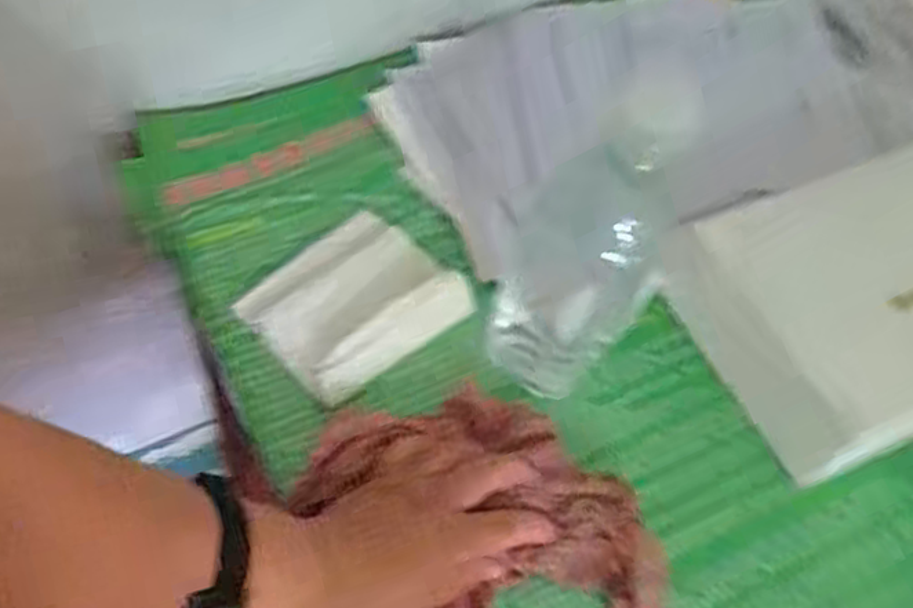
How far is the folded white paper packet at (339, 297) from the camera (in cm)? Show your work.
Endpoints: (279, 361), (431, 256)
Real size ≈ 12.7 cm
Apparent size = √((431 − 279)² + (361 − 256)²) = 185 px
Focal length ≈ 930 px
Depth = focal length × real size ÷ apparent size = 930 × 12.7 ÷ 185 = 63.8 cm
